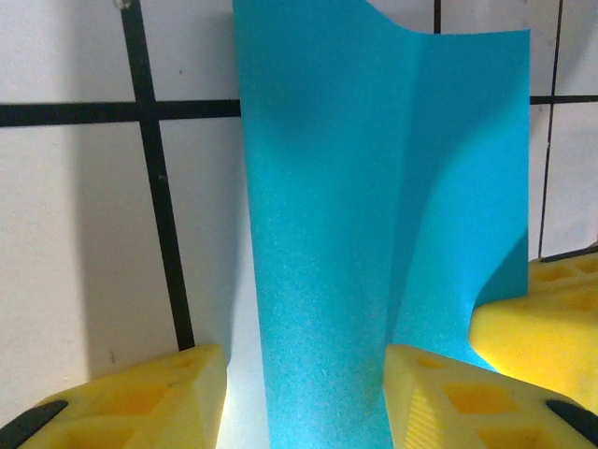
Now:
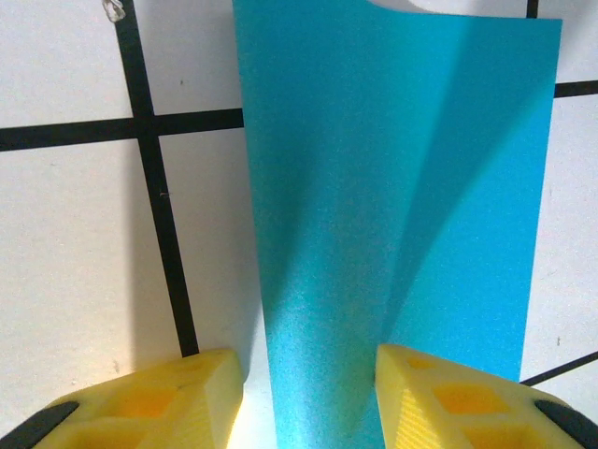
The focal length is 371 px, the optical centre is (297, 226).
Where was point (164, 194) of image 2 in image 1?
[163, 176]
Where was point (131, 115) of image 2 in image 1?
[133, 99]
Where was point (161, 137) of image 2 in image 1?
[161, 122]
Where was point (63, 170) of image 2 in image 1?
[63, 150]
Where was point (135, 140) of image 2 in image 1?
[137, 123]
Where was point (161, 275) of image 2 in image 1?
[158, 259]
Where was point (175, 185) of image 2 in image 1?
[173, 169]
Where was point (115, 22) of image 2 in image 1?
[121, 10]
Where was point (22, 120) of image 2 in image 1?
[22, 96]
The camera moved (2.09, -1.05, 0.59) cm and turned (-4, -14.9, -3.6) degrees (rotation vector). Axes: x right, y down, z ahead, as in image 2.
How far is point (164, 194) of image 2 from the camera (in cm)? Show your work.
In image 1: (163, 176)
Lens distortion: small
Corrected for the turn = (163, 176) rotated by (4, 14.9, 3.6) degrees = (268, 148)
Disparity in x = 268 - 164 = 104 px
Pixels from centre = 268 - 297 = -29 px
Depth = (focal length * move right - pixels from centre * move ahead) / disparity = (371 * 2.09 - (-29) * 0.59) / 104 = (775.39 - (-17.11)) / 104 = 792.5 / 104 = 7.6 cm
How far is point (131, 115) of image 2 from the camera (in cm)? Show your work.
In image 1: (133, 99)
Lens distortion: small
Corrected for the turn = (133, 99) rotated by (4, 14.9, 3.6) degrees = (244, 73)
Disparity in x = 244 - 131 = 113 px
Pixels from centre = 244 - 297 = -53 px
Depth = (focal length * move right - pixels from centre * move ahead) / disparity = (371 * 2.09 - (-53) * 0.59) / 113 = (775.39 - (-31.27)) / 113 = 806.66 / 113 = 7.1 cm
